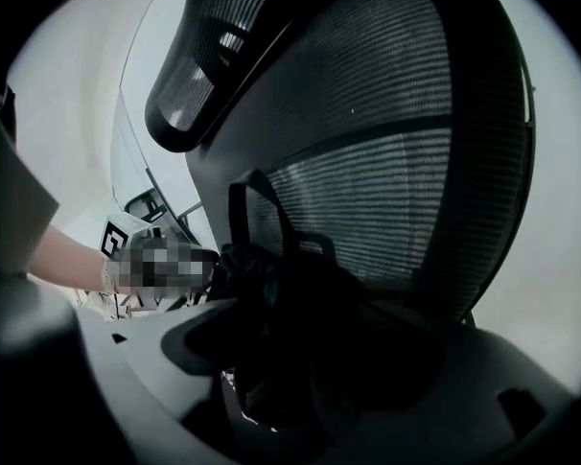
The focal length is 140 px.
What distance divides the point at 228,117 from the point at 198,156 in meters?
0.14

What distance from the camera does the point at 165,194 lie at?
596 millimetres

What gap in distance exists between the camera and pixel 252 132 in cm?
14.7

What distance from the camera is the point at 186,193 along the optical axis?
494mm

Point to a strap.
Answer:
(242, 226)

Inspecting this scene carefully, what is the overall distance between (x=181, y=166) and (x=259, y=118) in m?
0.46

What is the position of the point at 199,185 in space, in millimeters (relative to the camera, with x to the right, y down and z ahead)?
(-221, -113, 312)

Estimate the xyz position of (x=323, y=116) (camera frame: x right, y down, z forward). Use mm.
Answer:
(26, -93, 95)

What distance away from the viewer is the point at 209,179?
267mm

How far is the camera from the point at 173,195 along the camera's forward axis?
56.3 cm

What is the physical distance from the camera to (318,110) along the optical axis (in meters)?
0.10

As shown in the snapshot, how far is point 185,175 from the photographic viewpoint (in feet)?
1.42

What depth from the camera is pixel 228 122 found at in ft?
0.53
